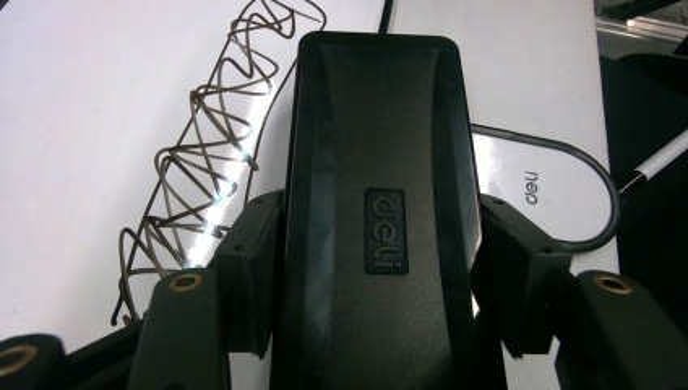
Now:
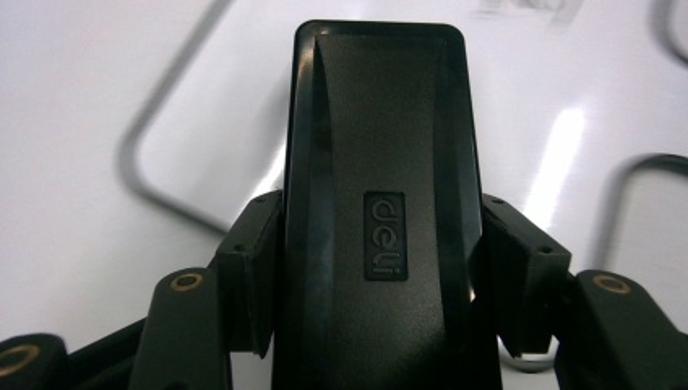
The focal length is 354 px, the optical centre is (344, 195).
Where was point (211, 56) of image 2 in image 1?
out of view
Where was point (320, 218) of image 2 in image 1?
moved
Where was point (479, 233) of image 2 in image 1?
on the gripper
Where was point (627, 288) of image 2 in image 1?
on the gripper
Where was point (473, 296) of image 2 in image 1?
moved
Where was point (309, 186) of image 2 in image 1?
moved
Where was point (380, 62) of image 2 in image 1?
moved
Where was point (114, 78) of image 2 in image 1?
out of view
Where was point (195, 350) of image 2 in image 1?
on the gripper
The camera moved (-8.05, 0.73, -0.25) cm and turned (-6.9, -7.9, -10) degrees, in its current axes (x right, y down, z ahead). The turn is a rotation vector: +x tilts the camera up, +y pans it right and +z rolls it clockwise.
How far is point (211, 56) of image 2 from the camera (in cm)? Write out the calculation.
Same point in image 1: out of view, so can't triangulate
Estimated depth ≈ 13.7 cm
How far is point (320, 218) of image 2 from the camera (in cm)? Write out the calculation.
Same point in image 1: it moved, so can't triangulate
Estimated depth ≈ 7.8 cm
